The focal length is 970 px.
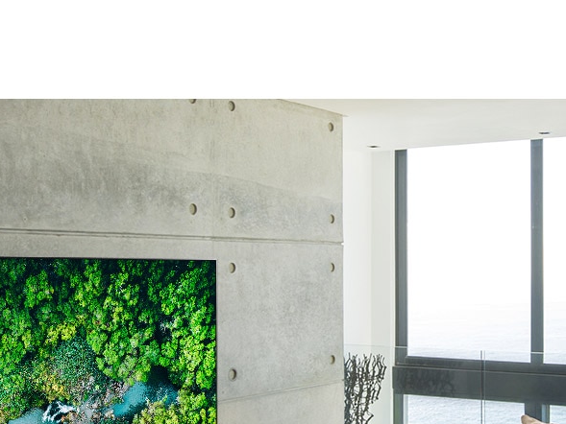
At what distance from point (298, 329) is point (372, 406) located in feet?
2.86

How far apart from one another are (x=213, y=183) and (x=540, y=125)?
260cm

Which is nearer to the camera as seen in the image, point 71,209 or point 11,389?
point 11,389

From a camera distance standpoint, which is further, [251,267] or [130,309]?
[251,267]

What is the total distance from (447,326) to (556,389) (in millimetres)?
2424

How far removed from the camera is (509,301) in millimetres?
8202

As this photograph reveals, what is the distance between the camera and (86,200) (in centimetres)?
468

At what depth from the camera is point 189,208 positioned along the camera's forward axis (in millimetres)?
5333

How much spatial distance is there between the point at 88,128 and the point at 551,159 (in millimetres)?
4610

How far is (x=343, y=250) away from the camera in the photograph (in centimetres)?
750

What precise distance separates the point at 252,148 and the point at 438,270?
3229 millimetres

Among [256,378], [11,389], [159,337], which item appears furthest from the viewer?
[256,378]

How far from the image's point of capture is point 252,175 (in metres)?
5.82

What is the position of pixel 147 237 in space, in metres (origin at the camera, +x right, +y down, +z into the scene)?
(-0.69, 0.14, 5.05)

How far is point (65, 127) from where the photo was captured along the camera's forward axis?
4597mm

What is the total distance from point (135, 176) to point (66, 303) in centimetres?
108

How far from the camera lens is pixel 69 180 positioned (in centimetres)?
460

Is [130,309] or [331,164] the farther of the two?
[331,164]

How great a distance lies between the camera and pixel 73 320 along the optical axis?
409 centimetres

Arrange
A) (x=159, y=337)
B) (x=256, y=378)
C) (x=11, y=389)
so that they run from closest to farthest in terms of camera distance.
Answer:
(x=11, y=389) → (x=159, y=337) → (x=256, y=378)

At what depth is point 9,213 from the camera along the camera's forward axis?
4305 millimetres

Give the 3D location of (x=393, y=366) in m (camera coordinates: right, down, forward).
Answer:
(0.75, 1.06, 6.51)

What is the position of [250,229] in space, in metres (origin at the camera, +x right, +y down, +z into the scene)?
(-0.19, 0.11, 5.80)
